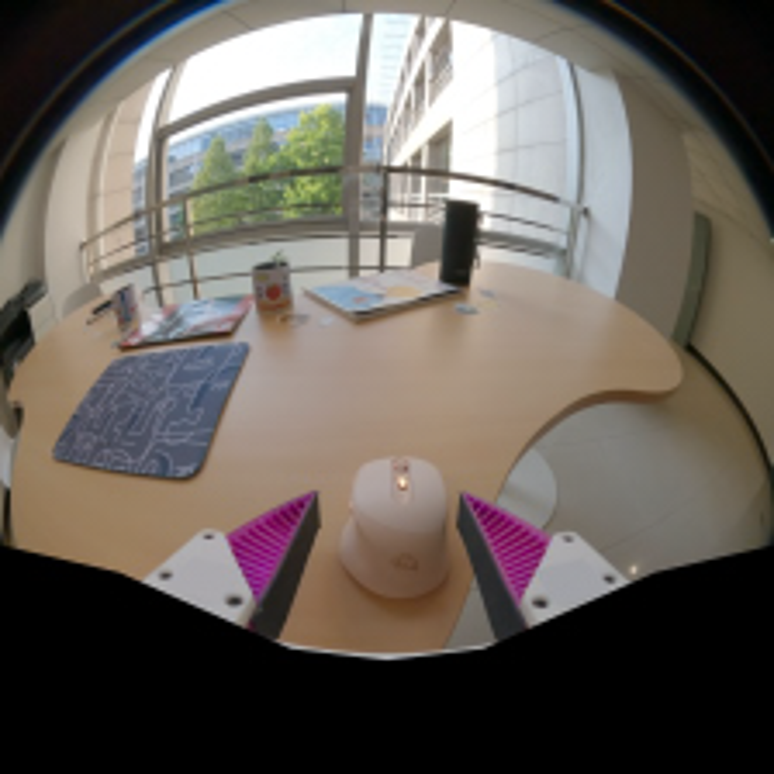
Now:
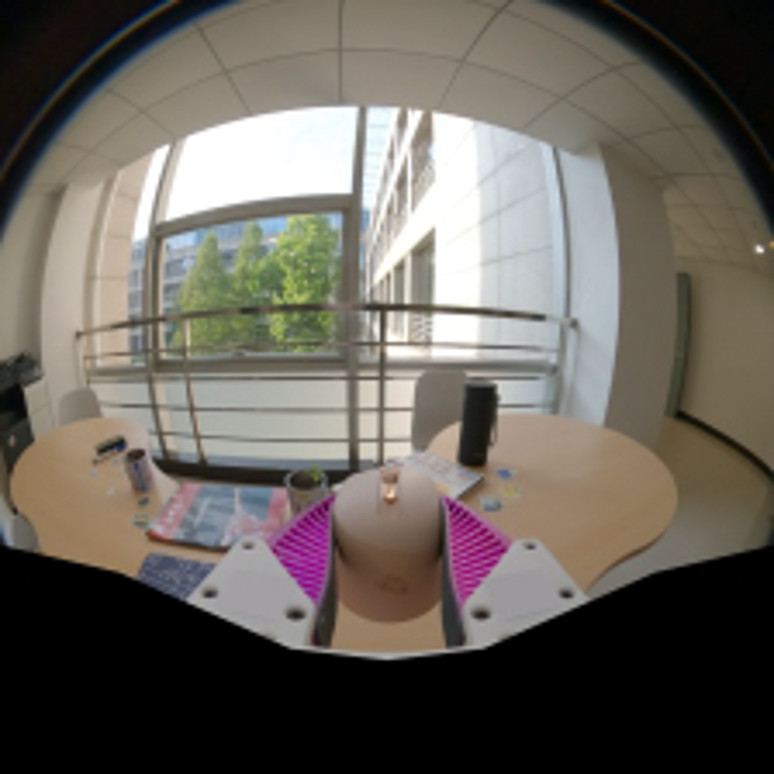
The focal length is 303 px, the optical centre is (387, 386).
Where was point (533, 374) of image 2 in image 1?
[544, 252]
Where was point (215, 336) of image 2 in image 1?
[218, 210]
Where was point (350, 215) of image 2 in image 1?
[354, 95]
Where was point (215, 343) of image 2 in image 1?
[218, 216]
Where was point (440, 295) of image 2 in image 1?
[448, 167]
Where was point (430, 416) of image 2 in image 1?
hidden
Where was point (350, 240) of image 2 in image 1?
[354, 112]
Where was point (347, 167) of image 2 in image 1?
[351, 55]
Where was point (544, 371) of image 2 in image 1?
[554, 251]
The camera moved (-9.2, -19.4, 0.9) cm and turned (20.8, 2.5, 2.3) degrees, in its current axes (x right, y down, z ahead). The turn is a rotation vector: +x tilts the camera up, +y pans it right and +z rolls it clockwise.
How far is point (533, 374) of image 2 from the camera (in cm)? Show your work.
In image 1: (544, 252)
Lens distortion: too large to triangulate
Depth by eye ~ 206.3 cm
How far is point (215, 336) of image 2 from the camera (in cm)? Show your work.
In image 1: (218, 210)
Lens distortion: too large to triangulate
Depth by eye ~ 176.6 cm
